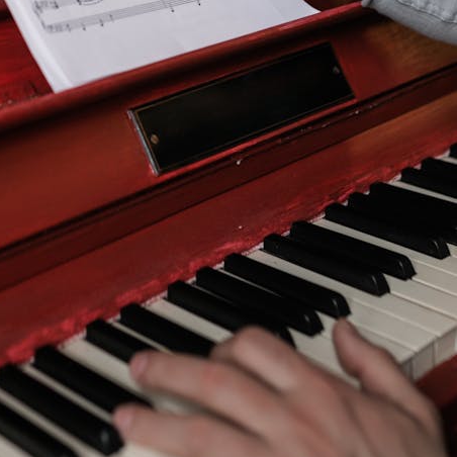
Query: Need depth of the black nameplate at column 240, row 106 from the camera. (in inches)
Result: Approximately 40.3 inches.
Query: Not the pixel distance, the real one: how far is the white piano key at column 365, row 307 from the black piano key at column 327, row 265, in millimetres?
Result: Approximately 43 millimetres.
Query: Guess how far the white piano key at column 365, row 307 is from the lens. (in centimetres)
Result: Approximately 94.2 centimetres.
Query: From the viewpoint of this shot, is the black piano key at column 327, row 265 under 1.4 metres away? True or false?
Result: True.
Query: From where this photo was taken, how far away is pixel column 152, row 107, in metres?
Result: Approximately 0.992 metres.
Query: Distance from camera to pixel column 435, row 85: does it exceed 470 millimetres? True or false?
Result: True.
